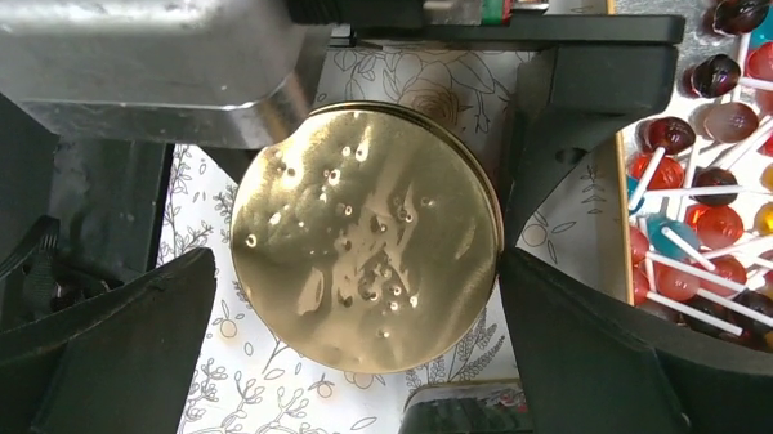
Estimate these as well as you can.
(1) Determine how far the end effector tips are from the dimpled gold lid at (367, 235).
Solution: ~0.8 centimeters
